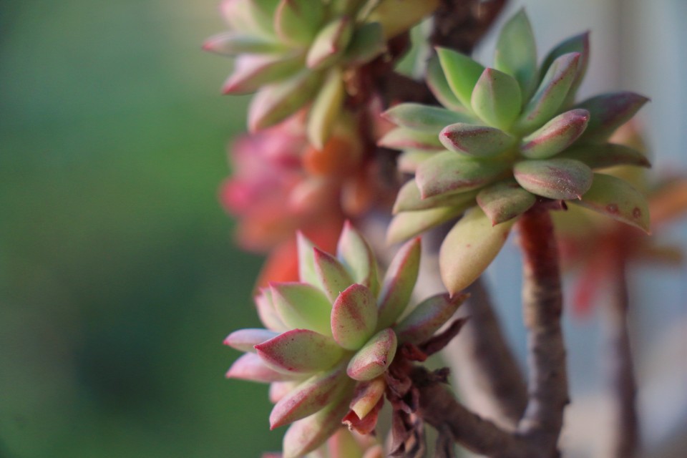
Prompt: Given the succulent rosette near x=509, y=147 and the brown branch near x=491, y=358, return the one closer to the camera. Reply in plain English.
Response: The nearer to the camera, of the succulent rosette near x=509, y=147 and the brown branch near x=491, y=358, is the succulent rosette.

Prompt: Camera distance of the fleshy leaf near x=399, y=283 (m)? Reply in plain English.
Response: The camera is separated from the fleshy leaf near x=399, y=283 by 0.212 metres.

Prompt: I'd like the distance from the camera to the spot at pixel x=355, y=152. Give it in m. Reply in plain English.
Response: The spot at pixel x=355, y=152 has a depth from the camera of 0.285 metres.

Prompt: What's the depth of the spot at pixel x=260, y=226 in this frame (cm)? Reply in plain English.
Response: Measured from the camera, the spot at pixel x=260, y=226 is 31.0 centimetres away.

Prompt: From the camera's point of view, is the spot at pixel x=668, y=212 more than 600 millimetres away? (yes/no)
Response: no

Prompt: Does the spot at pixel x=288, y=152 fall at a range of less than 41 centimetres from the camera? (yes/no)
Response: yes

